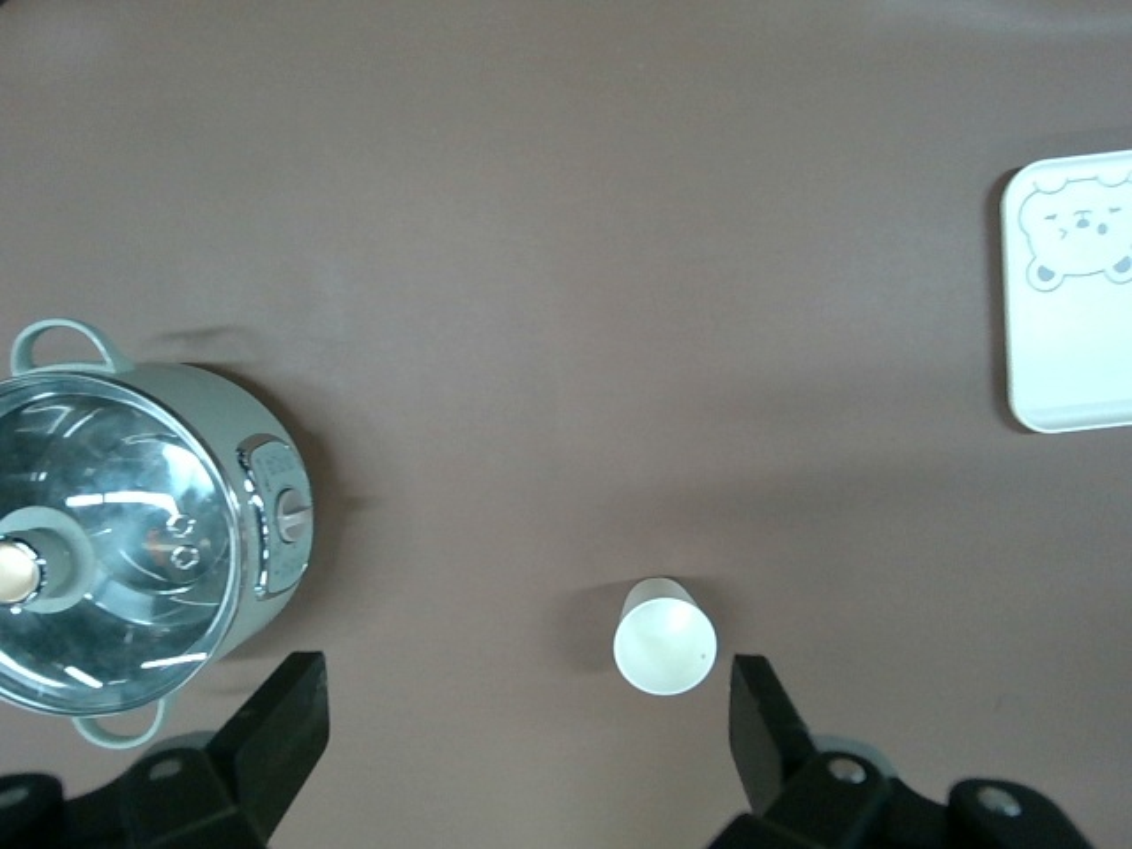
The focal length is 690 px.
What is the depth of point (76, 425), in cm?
50.3
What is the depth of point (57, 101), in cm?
56.6
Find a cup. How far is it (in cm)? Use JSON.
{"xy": [665, 637], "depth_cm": 52.5}
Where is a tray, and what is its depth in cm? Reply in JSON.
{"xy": [1067, 207], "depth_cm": 55.4}
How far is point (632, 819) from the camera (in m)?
0.62
